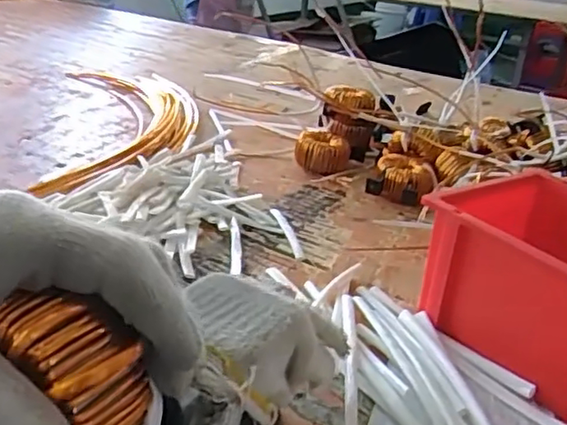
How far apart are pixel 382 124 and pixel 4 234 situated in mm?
664

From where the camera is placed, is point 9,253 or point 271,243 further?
point 271,243

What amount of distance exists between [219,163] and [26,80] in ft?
1.850

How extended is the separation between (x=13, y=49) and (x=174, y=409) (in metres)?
1.326

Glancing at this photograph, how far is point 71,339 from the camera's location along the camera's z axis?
22.9 centimetres

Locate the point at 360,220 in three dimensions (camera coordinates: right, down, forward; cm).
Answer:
(9.1, 1.0, 71.9)

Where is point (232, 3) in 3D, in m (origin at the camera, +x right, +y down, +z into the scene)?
(-0.224, -0.919, 2.662)

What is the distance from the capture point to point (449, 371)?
0.480m

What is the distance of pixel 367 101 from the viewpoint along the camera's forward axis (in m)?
0.864

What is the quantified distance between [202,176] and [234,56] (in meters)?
0.803

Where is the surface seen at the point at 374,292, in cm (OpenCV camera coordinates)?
(8.4, 7.4, 57.3)

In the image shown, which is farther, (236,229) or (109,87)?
(109,87)

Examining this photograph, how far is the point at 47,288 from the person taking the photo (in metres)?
0.241

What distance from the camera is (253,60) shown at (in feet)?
4.674

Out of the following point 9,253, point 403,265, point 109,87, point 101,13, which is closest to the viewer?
point 9,253

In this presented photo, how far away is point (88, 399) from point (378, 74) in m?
1.310

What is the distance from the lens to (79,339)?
0.230 meters

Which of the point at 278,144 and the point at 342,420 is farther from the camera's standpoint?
the point at 278,144

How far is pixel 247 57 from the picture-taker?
144.6 cm

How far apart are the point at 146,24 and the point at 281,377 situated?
1560 millimetres

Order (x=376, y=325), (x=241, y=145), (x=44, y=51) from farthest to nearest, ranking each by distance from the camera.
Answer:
(x=44, y=51) → (x=241, y=145) → (x=376, y=325)

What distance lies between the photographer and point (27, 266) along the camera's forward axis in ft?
0.752

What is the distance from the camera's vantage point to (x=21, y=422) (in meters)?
0.200
